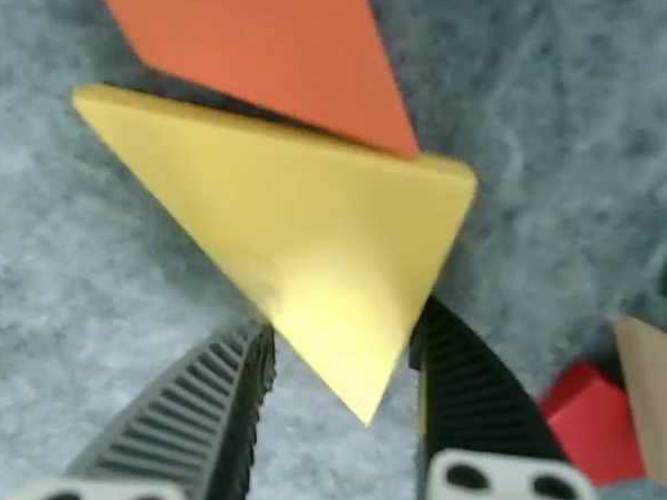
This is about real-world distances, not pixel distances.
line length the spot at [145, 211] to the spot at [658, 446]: 136 mm
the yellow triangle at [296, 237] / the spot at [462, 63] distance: 41 mm
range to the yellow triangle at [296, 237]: 96 mm
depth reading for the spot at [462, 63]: 86 mm
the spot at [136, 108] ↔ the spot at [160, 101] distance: 4 mm
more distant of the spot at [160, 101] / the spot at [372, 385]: the spot at [372, 385]
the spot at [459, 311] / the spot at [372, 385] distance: 28 mm
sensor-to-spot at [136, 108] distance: 82 mm
